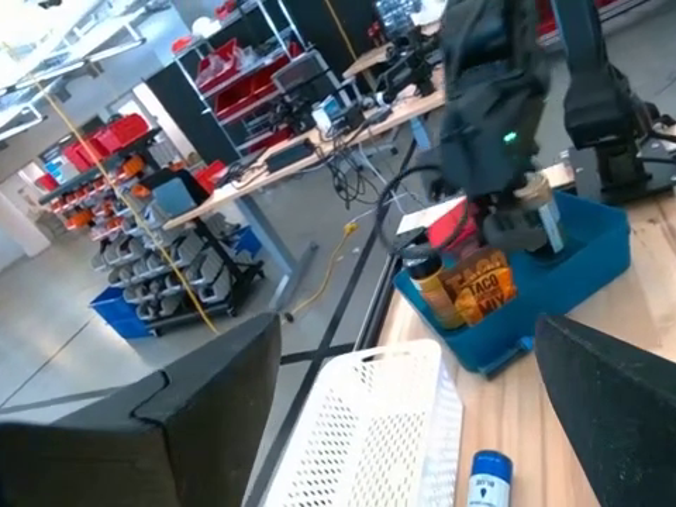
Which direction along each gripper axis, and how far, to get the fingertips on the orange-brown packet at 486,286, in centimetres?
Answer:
You'd move 11.9 centimetres right, 14.9 centimetres down and 37.3 centimetres forward.
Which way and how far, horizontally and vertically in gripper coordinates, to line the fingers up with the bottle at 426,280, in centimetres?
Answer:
To line the gripper up with the bottle at 426,280 in its own frame, it should move 5.2 centimetres right and 14.8 centimetres down.
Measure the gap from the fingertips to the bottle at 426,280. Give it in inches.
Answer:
I'd put it at 16.4 inches.
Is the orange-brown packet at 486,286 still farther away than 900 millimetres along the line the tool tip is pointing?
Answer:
no
